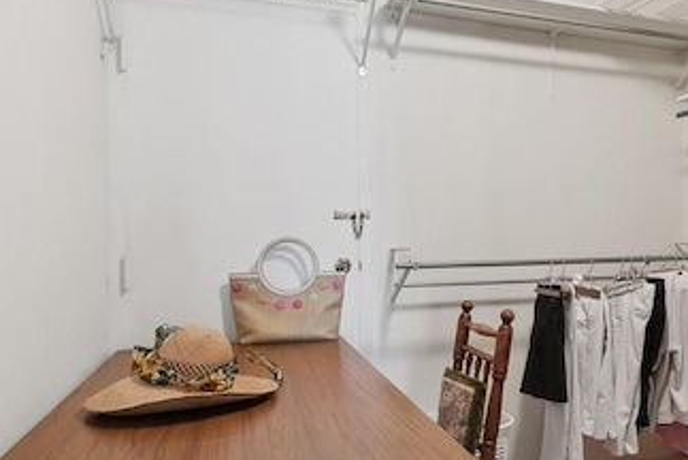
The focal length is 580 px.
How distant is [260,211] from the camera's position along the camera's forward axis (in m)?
2.41

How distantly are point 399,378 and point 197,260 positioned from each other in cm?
95

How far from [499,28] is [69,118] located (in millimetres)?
1795

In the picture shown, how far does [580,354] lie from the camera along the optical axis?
229 cm

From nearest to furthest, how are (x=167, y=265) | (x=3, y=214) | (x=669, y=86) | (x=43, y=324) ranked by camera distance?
1. (x=3, y=214)
2. (x=43, y=324)
3. (x=167, y=265)
4. (x=669, y=86)

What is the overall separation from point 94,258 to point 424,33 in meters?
1.56

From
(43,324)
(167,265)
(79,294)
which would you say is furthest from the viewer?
(167,265)

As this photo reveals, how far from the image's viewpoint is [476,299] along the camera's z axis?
262cm

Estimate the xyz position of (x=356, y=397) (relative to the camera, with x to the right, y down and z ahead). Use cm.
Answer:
(5, 41, 148)

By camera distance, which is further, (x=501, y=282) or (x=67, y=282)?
(x=501, y=282)

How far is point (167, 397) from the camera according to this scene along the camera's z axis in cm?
139

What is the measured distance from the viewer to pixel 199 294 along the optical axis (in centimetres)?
237

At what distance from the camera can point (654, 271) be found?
269 centimetres

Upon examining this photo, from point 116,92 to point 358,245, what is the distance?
1.04 meters

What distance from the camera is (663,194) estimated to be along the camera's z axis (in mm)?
2775

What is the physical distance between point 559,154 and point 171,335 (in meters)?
1.95

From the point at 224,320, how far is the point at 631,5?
2246 millimetres

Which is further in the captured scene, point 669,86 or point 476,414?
point 669,86

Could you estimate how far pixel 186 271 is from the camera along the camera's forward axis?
2366 mm

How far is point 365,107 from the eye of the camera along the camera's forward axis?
2503mm

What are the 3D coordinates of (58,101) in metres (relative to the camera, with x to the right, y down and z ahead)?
(-0.69, -0.33, 1.67)

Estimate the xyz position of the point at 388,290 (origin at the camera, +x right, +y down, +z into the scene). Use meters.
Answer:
(0.21, 0.26, 2.53)

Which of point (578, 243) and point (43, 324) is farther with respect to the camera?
point (578, 243)
